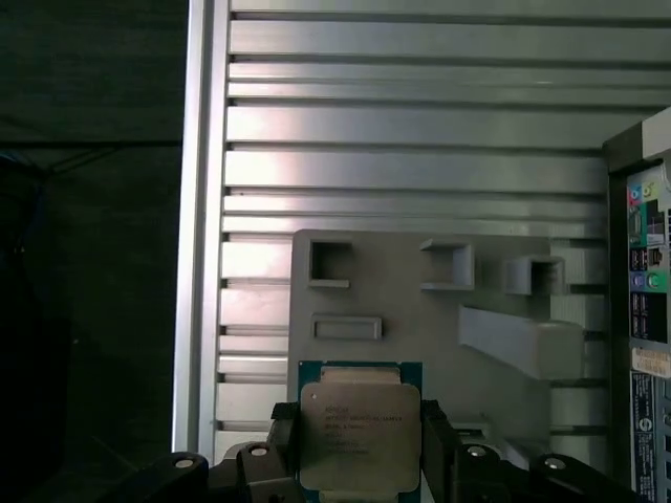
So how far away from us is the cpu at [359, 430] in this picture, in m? Depth: 0.15 m.
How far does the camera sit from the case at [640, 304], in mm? It's about 324 mm away.
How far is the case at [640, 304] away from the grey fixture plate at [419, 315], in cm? My estimate is 17 cm.
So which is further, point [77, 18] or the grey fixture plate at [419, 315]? Point [77, 18], I'd say.
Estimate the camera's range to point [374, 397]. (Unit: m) 0.15 m.
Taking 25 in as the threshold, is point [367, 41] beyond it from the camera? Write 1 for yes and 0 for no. 0
